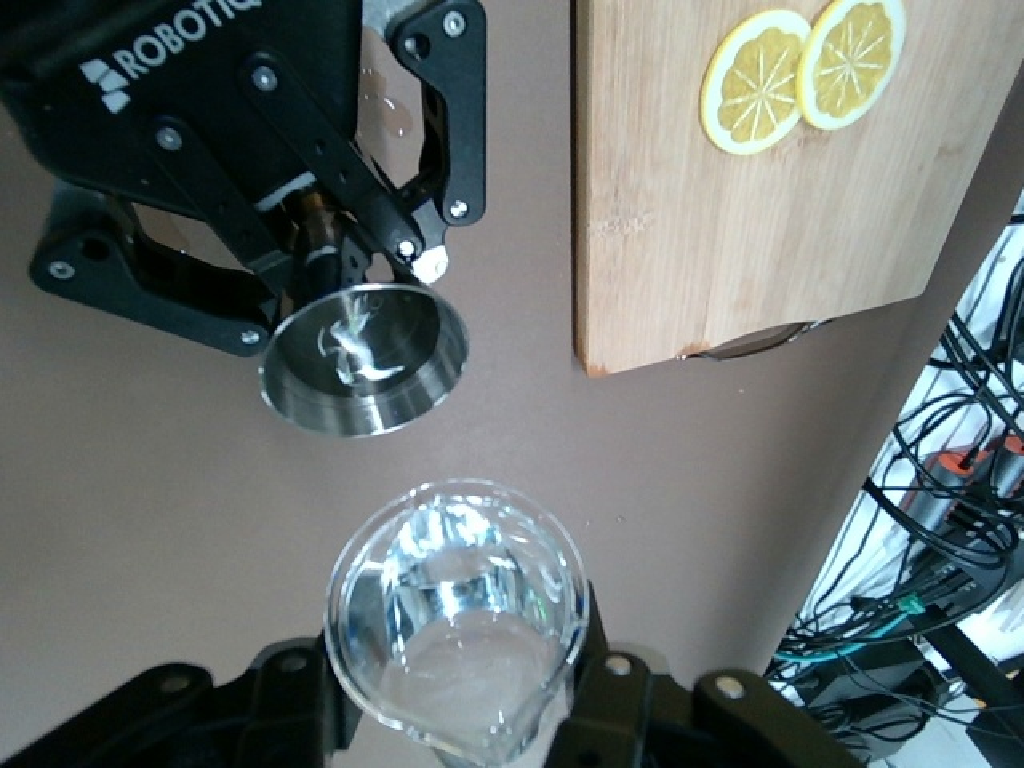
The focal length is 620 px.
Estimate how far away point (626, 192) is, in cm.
28.9
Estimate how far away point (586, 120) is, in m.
0.265
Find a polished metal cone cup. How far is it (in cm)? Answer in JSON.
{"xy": [372, 352], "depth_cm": 15.4}
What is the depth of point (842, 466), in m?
0.531
